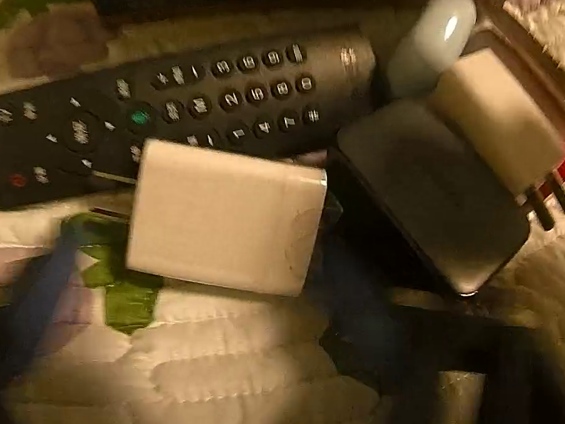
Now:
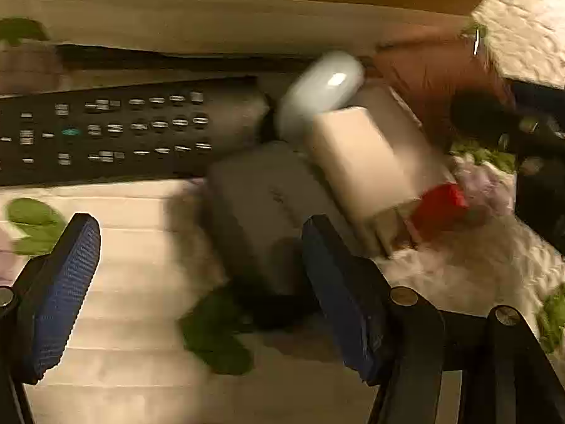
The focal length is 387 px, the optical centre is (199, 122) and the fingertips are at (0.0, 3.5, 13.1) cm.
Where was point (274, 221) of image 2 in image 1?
[430, 199]
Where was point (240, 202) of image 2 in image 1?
[384, 181]
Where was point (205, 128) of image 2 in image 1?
[310, 92]
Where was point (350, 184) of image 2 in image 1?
[499, 144]
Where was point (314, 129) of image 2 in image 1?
[447, 81]
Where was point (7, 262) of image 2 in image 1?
[79, 301]
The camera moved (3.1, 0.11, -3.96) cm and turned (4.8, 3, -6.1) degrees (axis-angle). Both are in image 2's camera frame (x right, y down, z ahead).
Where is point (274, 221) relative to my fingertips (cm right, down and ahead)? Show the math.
Match in image 1: (430, 199)
Lens distortion: too large to triangulate
Depth by eye ≈ 13.3 cm
Right of the camera ≈ 2.7 cm
Down from the camera ≈ 3.5 cm
From the fingertips = (right, down, depth) − fingertips = (2.7, 3.5, 13.3) − (0.0, 3.5, 13.1) = (2.7, 0.0, 0.2) cm
Between the fingers? maybe
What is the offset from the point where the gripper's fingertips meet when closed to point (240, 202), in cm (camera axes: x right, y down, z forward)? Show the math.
Match in image 1: (384, 181)
Lens distortion: too large to triangulate
Depth by eye ≈ 13.9 cm
Right of the camera = (x − centre x) × depth ÷ focal length = (240 − 199) × 13.9 ÷ 387 = 1.5 cm
Down from the camera = (y − centre y) × depth ÷ focal length = (202 − 122) × 13.9 ÷ 387 = 2.9 cm
From the fingertips = (right, down, depth) − fingertips = (1.5, 2.9, 13.9) − (0.0, 3.5, 13.1) = (1.5, -0.6, 0.8) cm
Between the fingers? maybe
